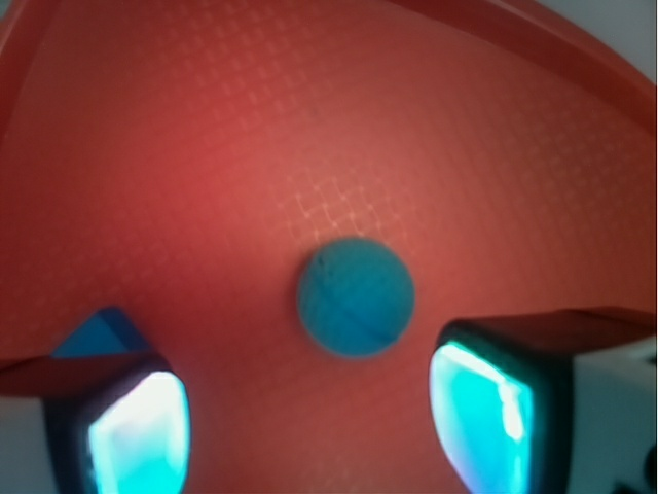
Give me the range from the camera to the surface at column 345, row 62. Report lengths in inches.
~5.7 in
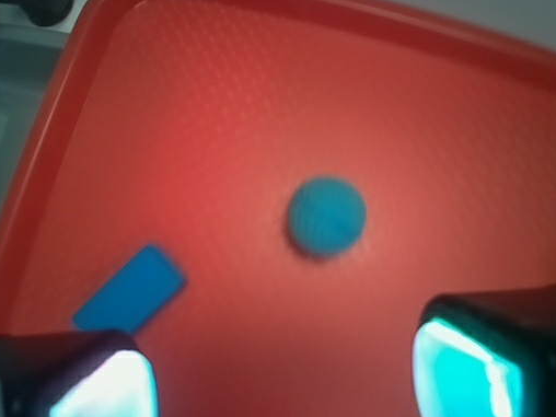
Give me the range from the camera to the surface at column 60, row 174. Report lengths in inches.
~8.6 in
